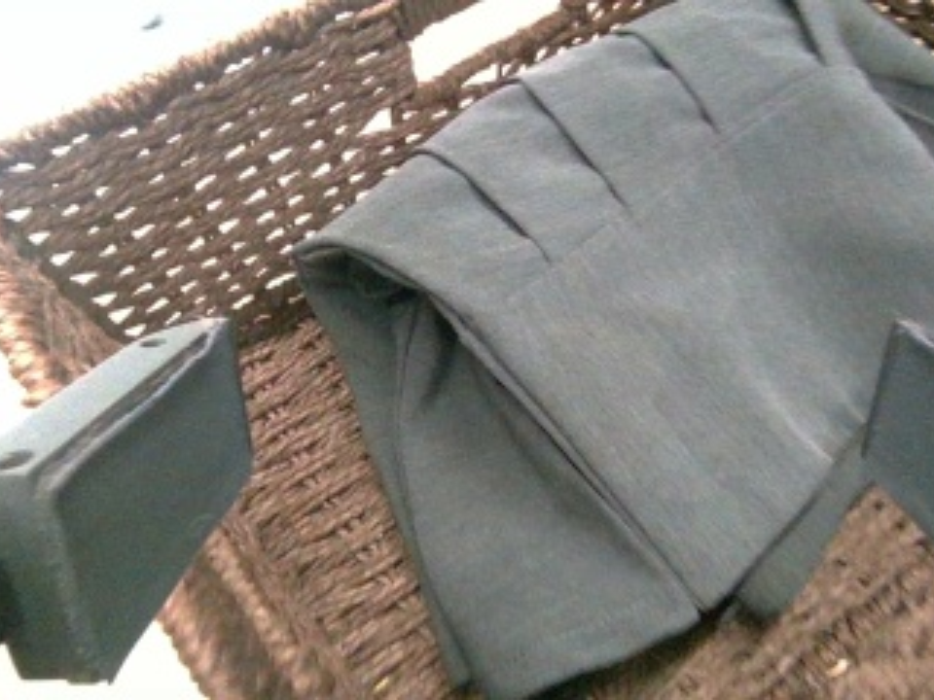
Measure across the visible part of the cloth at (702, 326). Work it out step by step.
Actual size ≈ 18.5 cm
Edge pixels: (512, 86), (824, 479)
Size in pixels = √((824 - 512)² + (479 - 86)²) = 502 px
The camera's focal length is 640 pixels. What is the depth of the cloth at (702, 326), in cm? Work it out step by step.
Depth = focal length · actual size / size in pixels = 640 · 18.5 / 502 = 23.6 cm
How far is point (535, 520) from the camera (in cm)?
20.6
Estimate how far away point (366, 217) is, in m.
0.22
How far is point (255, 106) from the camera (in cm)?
21.6
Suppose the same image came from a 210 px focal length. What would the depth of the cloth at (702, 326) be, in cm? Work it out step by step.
Depth = focal length · actual size / size in pixels = 210 · 18.5 / 502 = 7.7 cm
